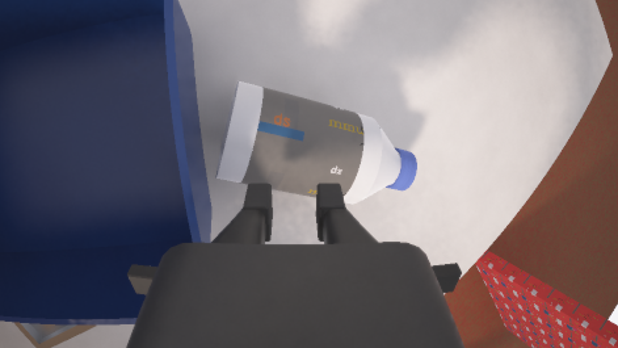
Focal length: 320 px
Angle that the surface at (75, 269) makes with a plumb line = 0°
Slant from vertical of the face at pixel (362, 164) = 89°
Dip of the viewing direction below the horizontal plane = 70°
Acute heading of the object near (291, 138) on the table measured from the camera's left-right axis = 15°
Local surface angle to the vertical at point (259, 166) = 63°
